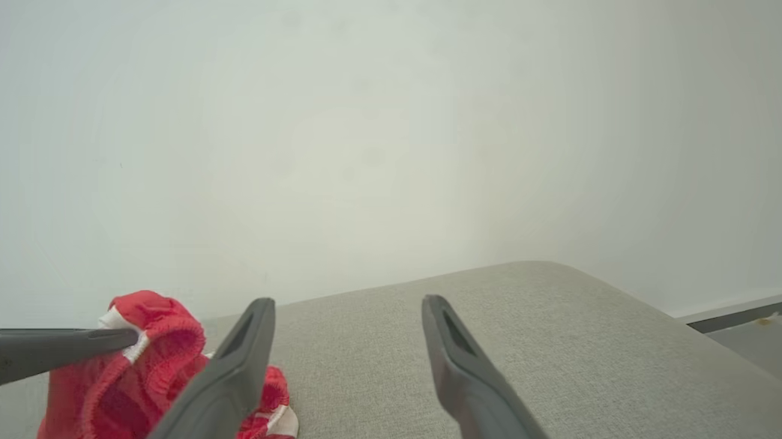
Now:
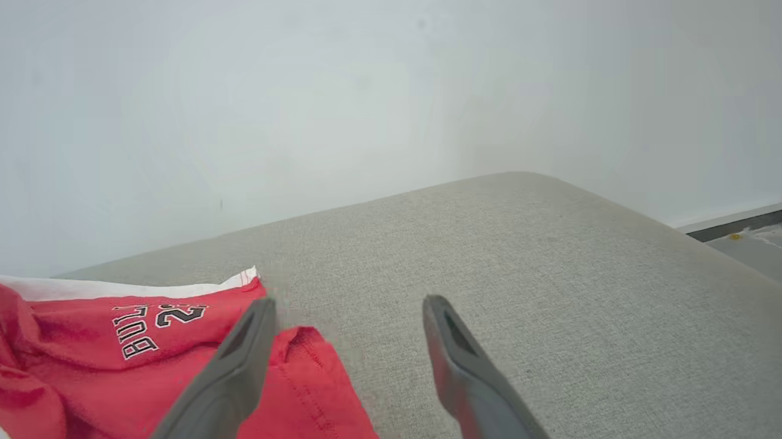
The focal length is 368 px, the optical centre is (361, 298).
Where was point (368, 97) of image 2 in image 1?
[402, 191]
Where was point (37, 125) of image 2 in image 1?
[114, 206]
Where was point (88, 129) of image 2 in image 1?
[157, 211]
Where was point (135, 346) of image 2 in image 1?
hidden
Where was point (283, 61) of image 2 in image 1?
[330, 161]
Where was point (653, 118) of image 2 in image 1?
[670, 211]
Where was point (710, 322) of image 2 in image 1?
[721, 429]
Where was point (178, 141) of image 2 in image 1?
[233, 224]
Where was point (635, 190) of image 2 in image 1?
[657, 276]
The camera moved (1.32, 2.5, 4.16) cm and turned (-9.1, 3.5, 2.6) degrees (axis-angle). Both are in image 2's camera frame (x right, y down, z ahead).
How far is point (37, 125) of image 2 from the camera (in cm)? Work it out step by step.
Same point in image 1: (114, 206)
Lens distortion: too large to triangulate
Estimated depth ~ 54.1 cm
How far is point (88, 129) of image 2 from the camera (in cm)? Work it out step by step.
Same point in image 1: (157, 211)
Lens distortion: too large to triangulate
Estimated depth ~ 55.5 cm
